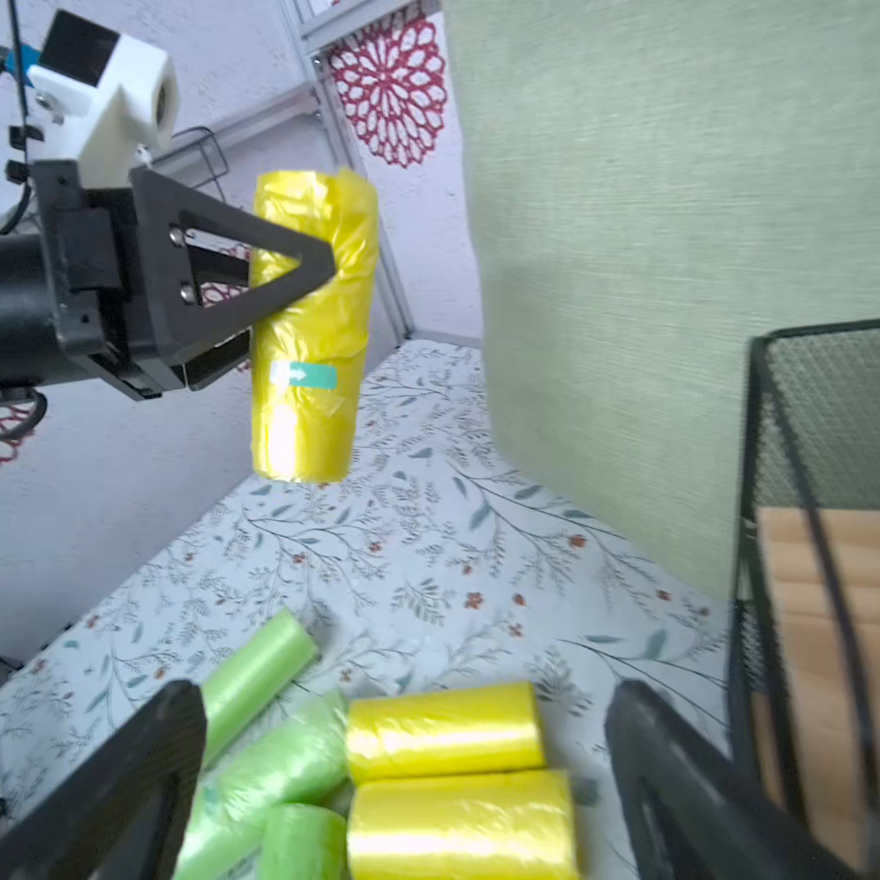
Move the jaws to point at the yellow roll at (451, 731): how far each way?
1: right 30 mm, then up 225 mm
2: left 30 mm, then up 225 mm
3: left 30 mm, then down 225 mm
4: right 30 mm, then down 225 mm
4
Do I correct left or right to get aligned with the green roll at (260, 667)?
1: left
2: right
1
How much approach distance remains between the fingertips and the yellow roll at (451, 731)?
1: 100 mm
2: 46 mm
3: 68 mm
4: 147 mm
4
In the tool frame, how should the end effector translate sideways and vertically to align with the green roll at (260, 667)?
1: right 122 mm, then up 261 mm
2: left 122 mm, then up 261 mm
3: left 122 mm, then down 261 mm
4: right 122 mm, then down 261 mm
3
